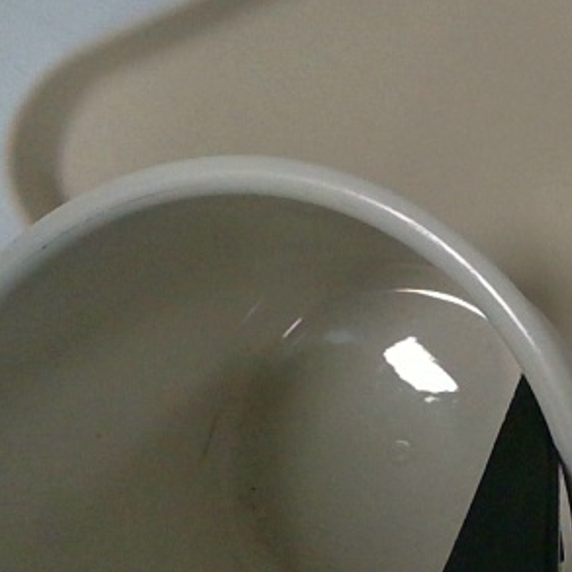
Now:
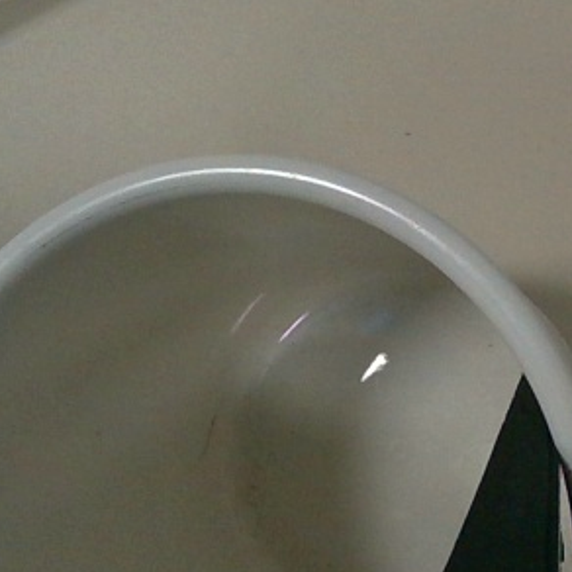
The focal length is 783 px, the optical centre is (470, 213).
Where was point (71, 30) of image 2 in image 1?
[228, 59]
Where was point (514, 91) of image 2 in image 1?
out of view
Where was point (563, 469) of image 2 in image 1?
on the gripper
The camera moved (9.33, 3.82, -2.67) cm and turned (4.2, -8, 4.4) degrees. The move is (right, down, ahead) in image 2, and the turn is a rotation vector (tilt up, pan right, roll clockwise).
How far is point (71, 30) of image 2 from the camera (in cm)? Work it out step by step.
Match in image 1: (228, 59)
Lens distortion: small
With the camera's turn undone = (228, 59) rotated by (-4.2, 8, -4.4) degrees = (337, 136)
Shift in x = 337 - 71 = 266 px
Pixels from centre = 337 - 470 = -133 px
Depth = (focal length · move right - pixels from centre · move ahead) / shift = (783 · 9.33 - (-133) · (-2.67)) / 266 = (7305.39 - 355.11) / 266 = 6950.28 / 266 = 26.1 cm
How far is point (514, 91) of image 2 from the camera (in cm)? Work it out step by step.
Match in image 1: out of view, so can't triangulate
Estimated depth ≈ 23.9 cm
